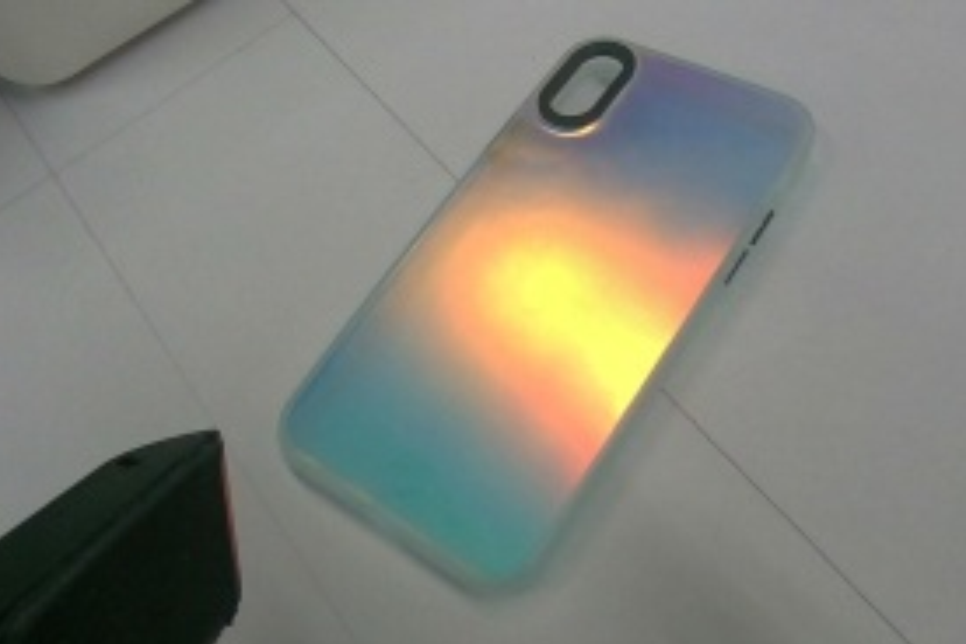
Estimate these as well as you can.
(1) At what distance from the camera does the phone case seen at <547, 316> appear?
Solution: 18.3 centimetres
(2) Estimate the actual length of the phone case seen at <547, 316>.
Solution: 14.6 centimetres
